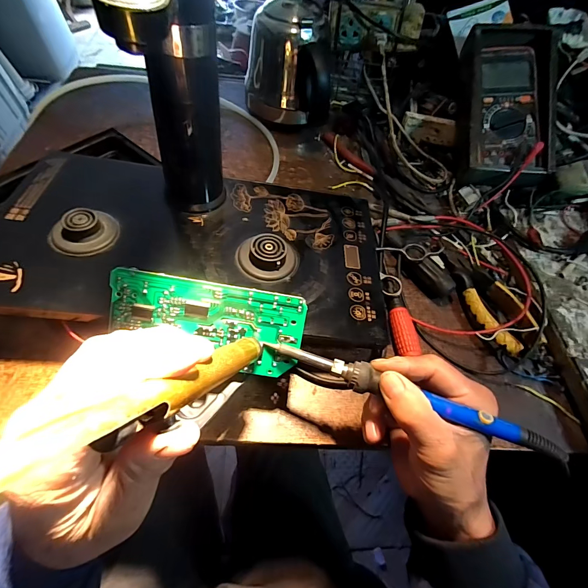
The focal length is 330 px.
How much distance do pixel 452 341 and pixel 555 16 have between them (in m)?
0.610

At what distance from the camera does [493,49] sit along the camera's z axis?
17.53 inches

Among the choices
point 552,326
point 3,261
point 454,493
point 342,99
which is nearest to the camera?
point 454,493

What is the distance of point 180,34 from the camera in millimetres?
231

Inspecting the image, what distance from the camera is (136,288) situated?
0.824 ft

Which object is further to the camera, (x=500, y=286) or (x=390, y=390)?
(x=500, y=286)

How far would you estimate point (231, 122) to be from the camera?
527 millimetres

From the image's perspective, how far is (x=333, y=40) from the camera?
481 millimetres

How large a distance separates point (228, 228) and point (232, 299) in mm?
109

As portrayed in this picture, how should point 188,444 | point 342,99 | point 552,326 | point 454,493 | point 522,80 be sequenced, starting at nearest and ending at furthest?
1. point 188,444
2. point 454,493
3. point 552,326
4. point 522,80
5. point 342,99

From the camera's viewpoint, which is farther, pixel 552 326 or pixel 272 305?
pixel 552 326

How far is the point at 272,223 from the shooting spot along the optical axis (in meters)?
0.356

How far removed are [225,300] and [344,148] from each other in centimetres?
35.4

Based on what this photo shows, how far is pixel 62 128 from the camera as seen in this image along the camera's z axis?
18.48 inches

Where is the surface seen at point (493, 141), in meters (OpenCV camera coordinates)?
(0.265, -0.203, 0.434)

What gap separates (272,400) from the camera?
0.300m

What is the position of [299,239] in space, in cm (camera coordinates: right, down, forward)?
(0.6, -5.8, 34.8)

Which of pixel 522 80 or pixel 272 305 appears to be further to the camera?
pixel 522 80

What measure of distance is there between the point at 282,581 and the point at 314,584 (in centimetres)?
4.2

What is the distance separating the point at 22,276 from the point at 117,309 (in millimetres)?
96

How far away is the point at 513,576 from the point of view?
0.749ft

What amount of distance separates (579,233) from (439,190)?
0.581 ft

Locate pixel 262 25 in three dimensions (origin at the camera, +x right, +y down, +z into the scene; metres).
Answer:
(-0.042, -0.362, 0.440)
